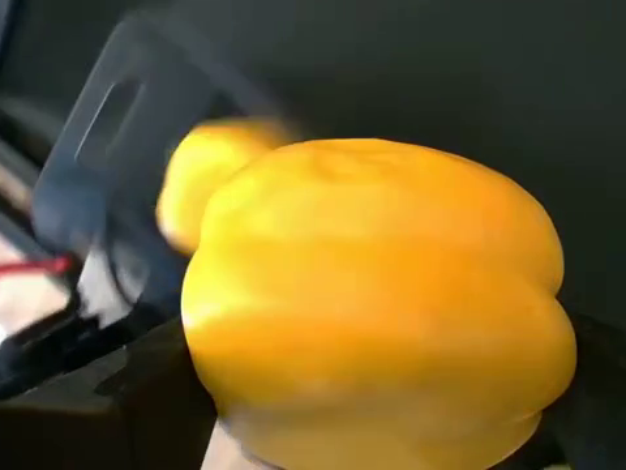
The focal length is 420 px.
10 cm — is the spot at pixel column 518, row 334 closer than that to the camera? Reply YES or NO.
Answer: YES
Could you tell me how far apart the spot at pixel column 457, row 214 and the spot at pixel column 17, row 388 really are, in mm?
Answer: 175 mm
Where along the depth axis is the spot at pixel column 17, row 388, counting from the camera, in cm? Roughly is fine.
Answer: 16 cm
